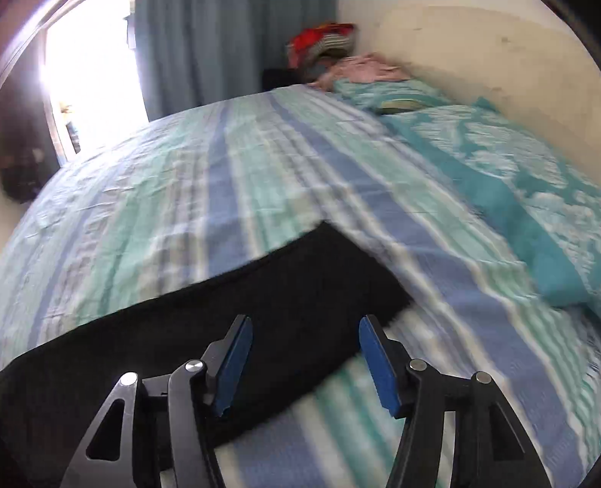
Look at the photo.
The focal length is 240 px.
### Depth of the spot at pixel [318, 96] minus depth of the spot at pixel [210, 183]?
by 17.6 inches

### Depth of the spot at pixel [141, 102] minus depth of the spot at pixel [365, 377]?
by 48.0 inches

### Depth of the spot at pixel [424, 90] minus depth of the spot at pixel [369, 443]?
by 18.2 inches

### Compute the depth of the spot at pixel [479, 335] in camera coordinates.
Roughly 5.8 inches from the viewpoint.

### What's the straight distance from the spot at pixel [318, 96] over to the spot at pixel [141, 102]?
Roughly 63.9 inches.

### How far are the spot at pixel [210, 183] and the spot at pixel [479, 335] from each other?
I'd say 16.8 inches.

